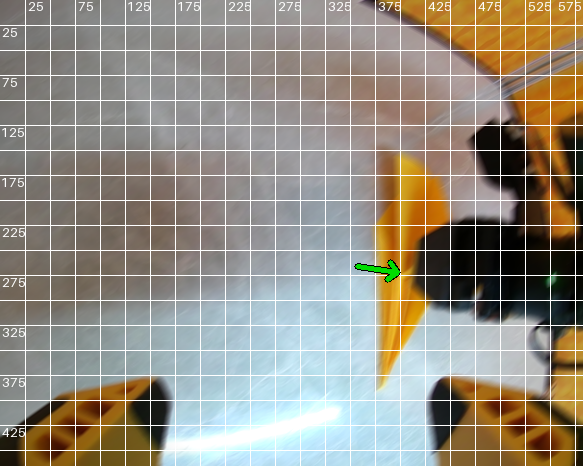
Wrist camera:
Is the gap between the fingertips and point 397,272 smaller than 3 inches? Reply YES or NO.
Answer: NO
